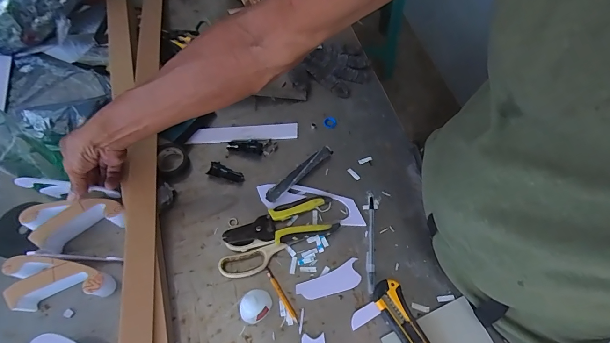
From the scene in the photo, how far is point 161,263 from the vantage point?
0.49 metres

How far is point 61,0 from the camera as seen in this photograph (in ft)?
2.15

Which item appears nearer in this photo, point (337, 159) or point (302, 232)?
point (302, 232)

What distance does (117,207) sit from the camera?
0.50 meters

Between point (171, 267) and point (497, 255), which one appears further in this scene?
point (171, 267)

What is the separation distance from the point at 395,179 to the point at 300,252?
210mm

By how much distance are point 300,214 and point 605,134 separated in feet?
1.27

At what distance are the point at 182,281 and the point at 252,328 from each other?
0.12 m

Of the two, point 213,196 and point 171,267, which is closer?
point 171,267

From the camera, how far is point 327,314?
1.532 feet

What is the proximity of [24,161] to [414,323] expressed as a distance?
0.59 meters

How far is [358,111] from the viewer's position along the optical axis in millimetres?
642

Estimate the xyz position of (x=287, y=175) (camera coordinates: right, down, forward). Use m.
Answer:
(-0.030, 0.006, 0.576)

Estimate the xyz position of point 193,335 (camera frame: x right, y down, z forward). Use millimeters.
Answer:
(-153, 224, 454)

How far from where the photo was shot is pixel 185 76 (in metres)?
0.38

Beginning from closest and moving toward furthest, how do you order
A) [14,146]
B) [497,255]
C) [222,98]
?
[497,255] < [222,98] < [14,146]

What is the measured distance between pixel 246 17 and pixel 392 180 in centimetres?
36.1

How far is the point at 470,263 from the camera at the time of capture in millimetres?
384

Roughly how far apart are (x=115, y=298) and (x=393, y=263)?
0.41m

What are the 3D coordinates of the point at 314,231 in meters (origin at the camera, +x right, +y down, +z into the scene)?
(0.014, 0.092, 0.508)

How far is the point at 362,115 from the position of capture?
2.095 feet

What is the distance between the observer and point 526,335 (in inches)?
16.60

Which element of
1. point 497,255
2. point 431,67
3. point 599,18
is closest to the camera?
point 599,18
